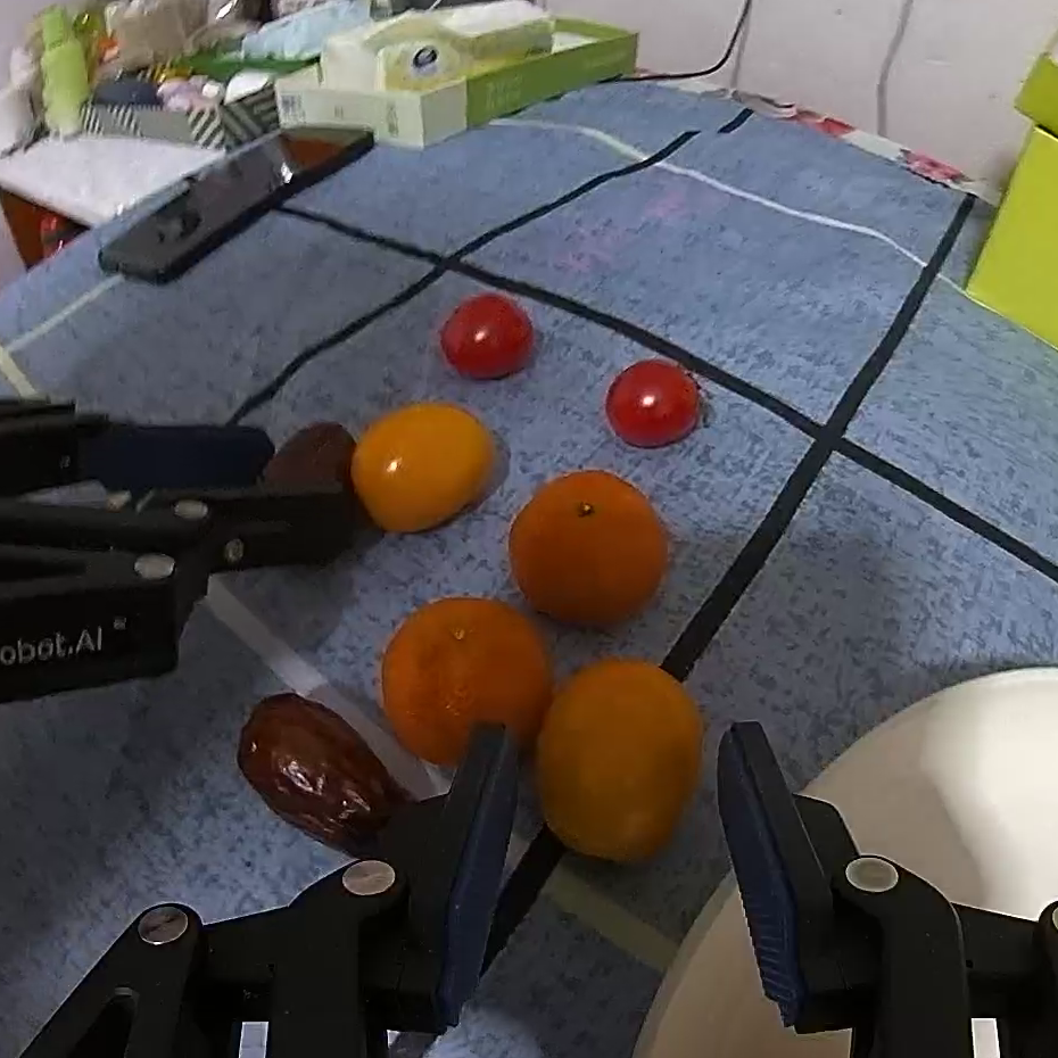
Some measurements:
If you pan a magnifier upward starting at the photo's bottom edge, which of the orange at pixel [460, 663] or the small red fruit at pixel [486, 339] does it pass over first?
the orange
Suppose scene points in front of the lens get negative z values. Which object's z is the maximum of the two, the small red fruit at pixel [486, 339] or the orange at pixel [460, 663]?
the orange
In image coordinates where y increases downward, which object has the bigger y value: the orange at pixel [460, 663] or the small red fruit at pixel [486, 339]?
the orange
